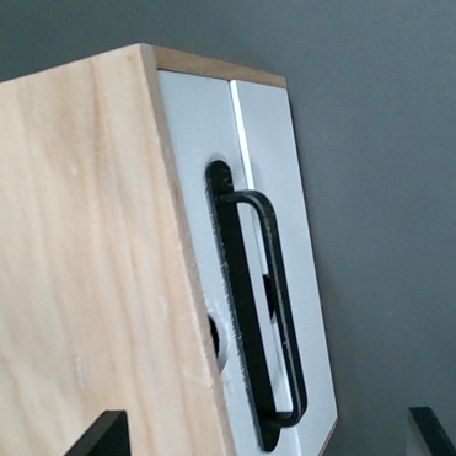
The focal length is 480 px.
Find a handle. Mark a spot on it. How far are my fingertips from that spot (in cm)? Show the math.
Where the fingertips would meet: pixel (270, 439), depth ≈ 16.4 cm
Handle: pixel (224, 198), depth ≈ 29.8 cm
Ahead = object depth − fingertip depth = 29.8 − 16.4 = 13.4 cm
Right of the fingertips ≈ -3.7 cm
Down from the fingertips ≈ -10.0 cm
Straight-line distance = √(ahead² + right² + down²) = √(13.4² + (-3.7)² + (-10.0)²) = 17.1 cm
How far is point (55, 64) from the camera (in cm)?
50.8
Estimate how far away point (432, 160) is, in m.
0.407
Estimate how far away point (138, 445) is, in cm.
31.2
